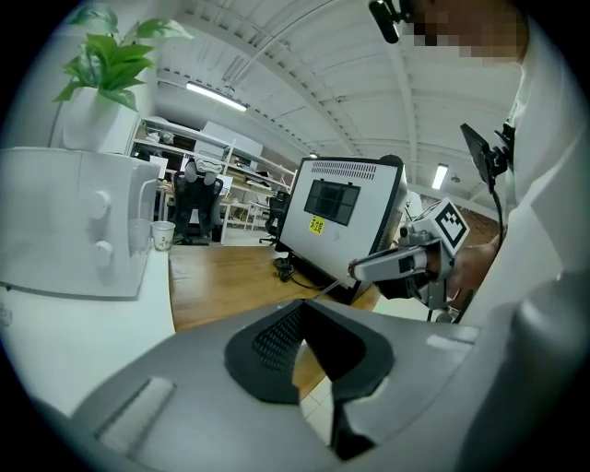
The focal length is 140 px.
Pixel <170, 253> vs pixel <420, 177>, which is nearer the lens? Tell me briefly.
Pixel <170, 253>, I think.
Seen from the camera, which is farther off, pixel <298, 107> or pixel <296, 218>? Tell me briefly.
That would be pixel <298, 107>.
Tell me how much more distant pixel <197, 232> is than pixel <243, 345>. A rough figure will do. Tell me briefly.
Pixel <197, 232> is 4 feet farther back.
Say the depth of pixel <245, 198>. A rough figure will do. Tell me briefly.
Maybe 12 feet.
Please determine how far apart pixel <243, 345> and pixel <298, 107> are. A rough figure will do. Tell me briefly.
It comes to 11 feet.
